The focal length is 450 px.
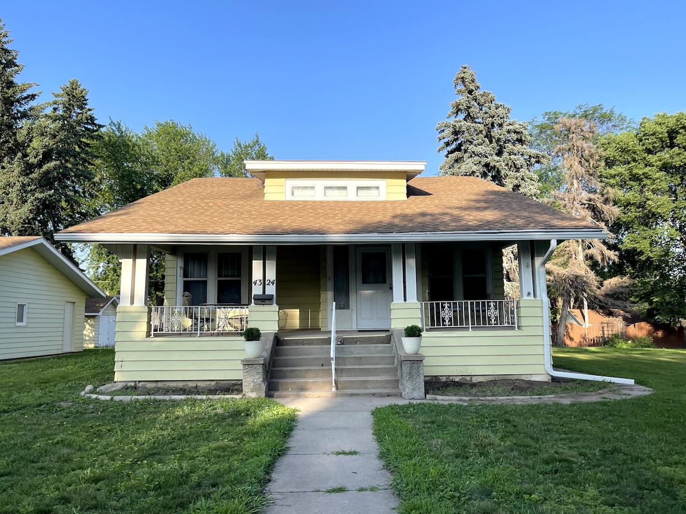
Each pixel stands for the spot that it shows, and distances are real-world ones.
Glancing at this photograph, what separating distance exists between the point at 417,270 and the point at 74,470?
8.10 metres

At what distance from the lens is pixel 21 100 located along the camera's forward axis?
24.7m

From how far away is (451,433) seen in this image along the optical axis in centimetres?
490

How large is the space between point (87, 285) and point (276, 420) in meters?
16.5

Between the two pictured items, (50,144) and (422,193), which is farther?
(50,144)

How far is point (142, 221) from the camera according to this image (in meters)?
9.06

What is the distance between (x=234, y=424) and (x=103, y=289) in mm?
35836

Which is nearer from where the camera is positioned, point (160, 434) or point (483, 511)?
point (483, 511)

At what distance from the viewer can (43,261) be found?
16.6 meters

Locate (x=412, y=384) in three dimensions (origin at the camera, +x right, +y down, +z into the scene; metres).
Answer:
(1.13, 2.07, 7.26)

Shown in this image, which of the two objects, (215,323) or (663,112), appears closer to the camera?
(215,323)

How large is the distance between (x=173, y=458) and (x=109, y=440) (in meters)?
1.18

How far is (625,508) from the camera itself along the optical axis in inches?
122

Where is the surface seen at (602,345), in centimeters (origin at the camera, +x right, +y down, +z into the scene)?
(1417, 481, 2436)

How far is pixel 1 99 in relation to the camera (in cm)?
2373

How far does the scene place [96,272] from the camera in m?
36.0

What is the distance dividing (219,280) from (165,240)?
2.57m

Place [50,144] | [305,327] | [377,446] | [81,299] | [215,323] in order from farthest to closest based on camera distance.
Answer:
1. [50,144]
2. [81,299]
3. [305,327]
4. [215,323]
5. [377,446]

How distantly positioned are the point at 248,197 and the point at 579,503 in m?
9.95

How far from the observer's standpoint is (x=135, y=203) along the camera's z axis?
35.2ft

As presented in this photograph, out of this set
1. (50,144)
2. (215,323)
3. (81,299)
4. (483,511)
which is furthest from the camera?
(50,144)

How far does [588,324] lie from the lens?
88.7 feet

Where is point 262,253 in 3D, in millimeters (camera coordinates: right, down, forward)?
(-1633, -72, 9028)
